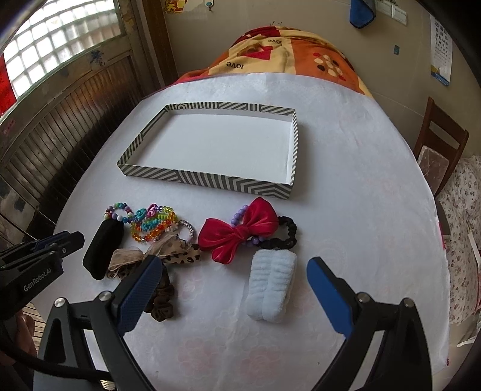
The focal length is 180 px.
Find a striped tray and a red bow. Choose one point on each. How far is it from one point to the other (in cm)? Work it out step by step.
Striped tray: at (244, 185), depth ≈ 27.0 cm
Red bow: at (219, 238), depth ≈ 23.1 cm
Difference across the image ≈ 7.9 cm
Depth difference = 27.0 − 23.1 = 3.9 cm
Total distance = √(difference across the image² + depth difference²) = √(7.9² + 3.9²) = 8.8 cm
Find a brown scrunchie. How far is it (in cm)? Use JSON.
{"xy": [161, 310], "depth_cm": 18.7}
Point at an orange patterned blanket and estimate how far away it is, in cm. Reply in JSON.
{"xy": [289, 59], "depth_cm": 42.9}
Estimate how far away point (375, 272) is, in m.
0.20
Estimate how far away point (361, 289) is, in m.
0.19
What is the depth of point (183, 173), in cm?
28.1
